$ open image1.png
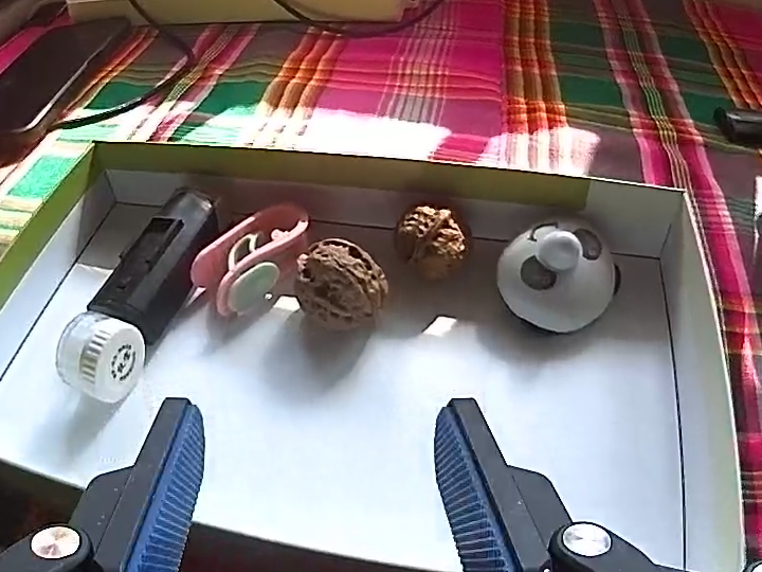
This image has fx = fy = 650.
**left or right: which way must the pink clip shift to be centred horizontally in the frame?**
right

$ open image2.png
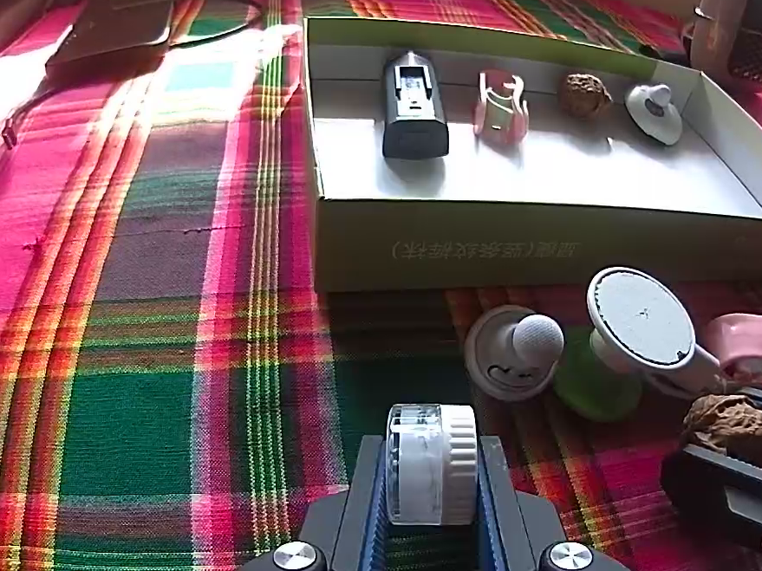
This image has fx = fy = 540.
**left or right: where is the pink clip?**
right

